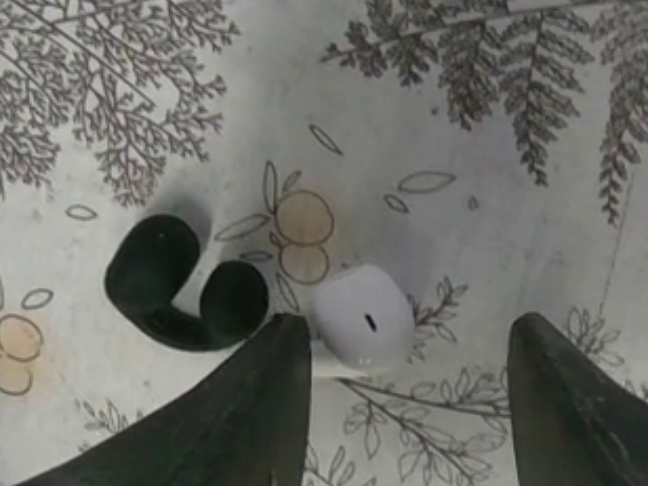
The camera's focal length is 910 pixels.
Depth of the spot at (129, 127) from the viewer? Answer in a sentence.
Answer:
The distance between the camera and the spot at (129, 127) comes out to 0.160 meters.
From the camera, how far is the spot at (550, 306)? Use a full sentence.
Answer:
In this image, the depth of the spot at (550, 306) is roughly 0.148 meters.
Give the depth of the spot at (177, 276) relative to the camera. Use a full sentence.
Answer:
The camera is separated from the spot at (177, 276) by 0.157 meters.
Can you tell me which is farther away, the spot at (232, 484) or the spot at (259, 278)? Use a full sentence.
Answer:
Comparing the spot at (259, 278) and the spot at (232, 484), the more distant object is the spot at (259, 278).
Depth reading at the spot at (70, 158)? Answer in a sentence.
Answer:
The distance between the camera and the spot at (70, 158) comes out to 0.164 meters.
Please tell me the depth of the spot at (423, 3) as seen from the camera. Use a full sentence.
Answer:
In this image, the depth of the spot at (423, 3) is roughly 0.142 meters.
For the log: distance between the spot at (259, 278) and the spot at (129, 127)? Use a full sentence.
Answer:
The estimated distance from the spot at (129, 127) to the spot at (259, 278) is 0.035 meters.
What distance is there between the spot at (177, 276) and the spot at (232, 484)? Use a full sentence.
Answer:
The vector from the spot at (177, 276) to the spot at (232, 484) has a length of 0.073 meters.
